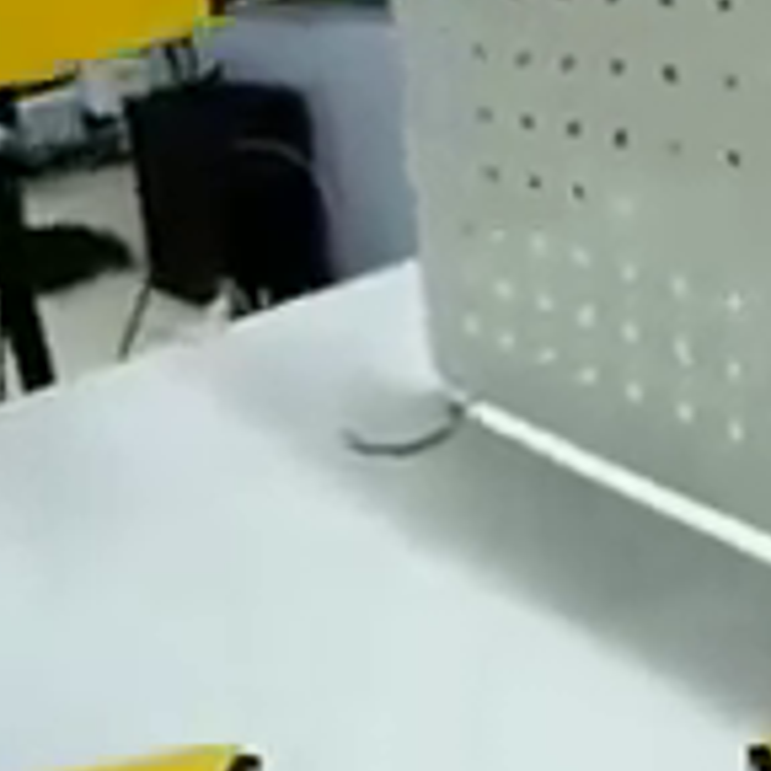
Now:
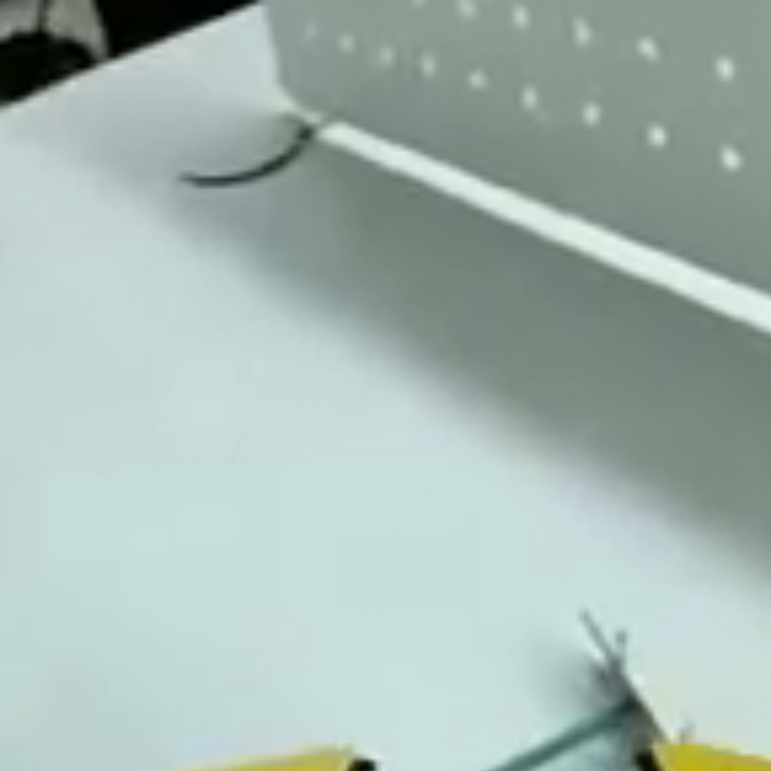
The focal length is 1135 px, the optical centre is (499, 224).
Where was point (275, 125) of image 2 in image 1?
[430, 402]
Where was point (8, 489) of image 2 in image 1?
[243, 717]
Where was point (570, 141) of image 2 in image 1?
[710, 448]
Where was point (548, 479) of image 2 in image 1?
[711, 724]
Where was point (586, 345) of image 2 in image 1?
[728, 617]
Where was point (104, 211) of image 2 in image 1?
[269, 465]
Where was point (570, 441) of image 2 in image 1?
[724, 695]
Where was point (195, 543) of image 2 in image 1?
[425, 769]
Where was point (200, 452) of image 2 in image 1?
[416, 694]
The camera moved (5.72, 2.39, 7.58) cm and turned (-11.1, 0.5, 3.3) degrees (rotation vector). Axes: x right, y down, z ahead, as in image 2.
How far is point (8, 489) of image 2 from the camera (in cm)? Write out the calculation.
In image 1: (243, 717)
Lens distortion: too large to triangulate
Depth: about 28.9 cm
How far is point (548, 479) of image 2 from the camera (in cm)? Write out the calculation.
In image 1: (711, 724)
Lens distortion: too large to triangulate
Depth: about 26.9 cm
